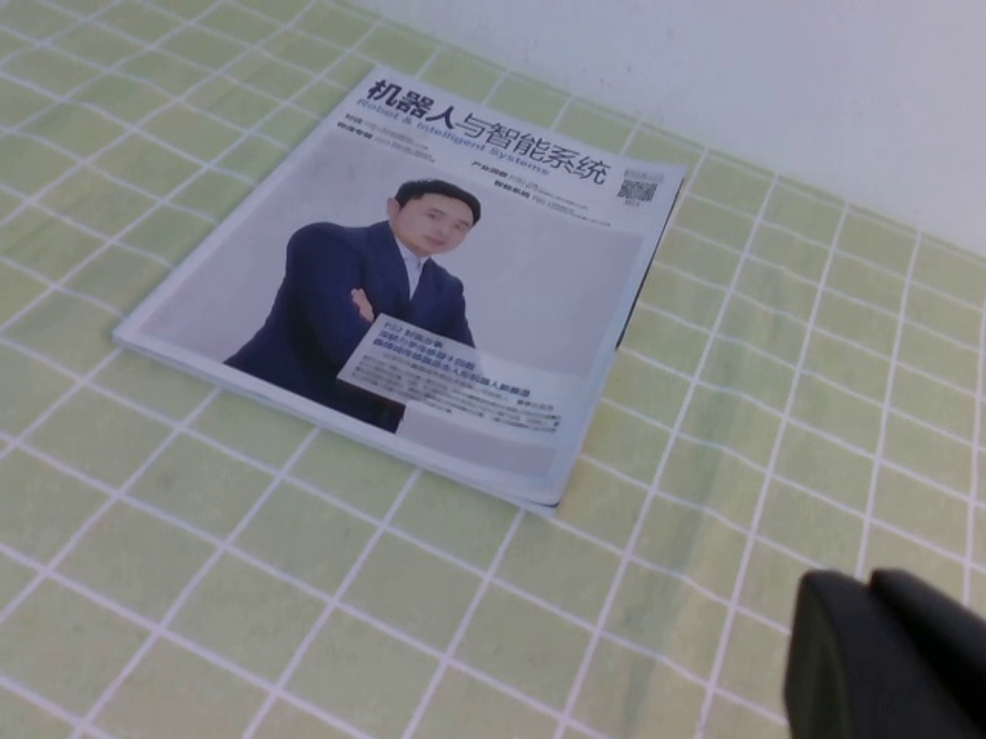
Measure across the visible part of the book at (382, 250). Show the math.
Real size ≈ 21.2 cm
Endpoints: (246, 197), (617, 343)
Size in pixels = √((617 - 246)² + (343 - 197)²) = 399 px
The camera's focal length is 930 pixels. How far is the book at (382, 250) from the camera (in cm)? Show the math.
Depth = focal length · real size / size in pixels = 930 · 21.2 / 399 = 49.4 cm
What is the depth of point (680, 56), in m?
0.59
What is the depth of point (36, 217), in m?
0.46
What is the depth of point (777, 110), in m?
0.59
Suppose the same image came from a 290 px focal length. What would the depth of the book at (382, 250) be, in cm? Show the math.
Depth = focal length · real size / size in pixels = 290 · 21.2 / 399 = 15.4 cm
